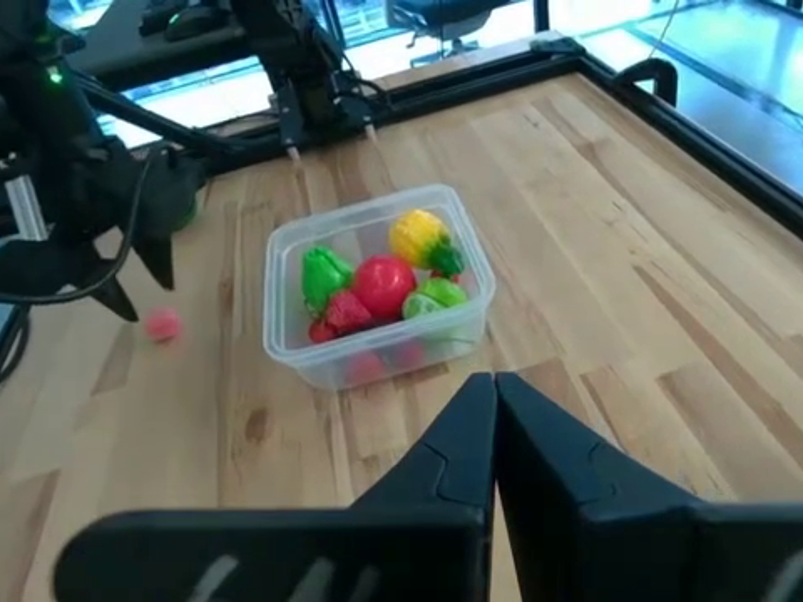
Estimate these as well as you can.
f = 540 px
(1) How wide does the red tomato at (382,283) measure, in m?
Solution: About 0.047m.
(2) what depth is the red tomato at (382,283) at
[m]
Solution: About 0.434m.
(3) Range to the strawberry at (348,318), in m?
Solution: About 0.435m.
